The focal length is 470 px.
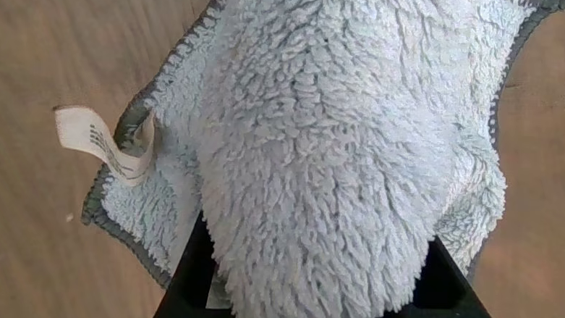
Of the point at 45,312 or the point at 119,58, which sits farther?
the point at 45,312

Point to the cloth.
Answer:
(336, 137)

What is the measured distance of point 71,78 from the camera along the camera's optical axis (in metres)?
0.18

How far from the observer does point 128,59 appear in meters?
0.18

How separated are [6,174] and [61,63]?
0.05 m

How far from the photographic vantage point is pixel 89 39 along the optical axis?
0.569 feet

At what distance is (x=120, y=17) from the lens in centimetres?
17.2

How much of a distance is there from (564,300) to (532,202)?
61mm

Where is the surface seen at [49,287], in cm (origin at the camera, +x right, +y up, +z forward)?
(-10.6, -5.8, 20.7)

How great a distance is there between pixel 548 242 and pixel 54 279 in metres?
0.23

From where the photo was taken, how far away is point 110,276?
0.21 meters

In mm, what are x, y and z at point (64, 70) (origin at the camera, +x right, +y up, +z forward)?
(-82, 33, 176)

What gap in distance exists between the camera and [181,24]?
0.17 meters

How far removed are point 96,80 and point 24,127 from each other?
3.5 centimetres

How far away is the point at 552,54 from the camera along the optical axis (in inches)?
7.53

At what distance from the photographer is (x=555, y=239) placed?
22.1 centimetres
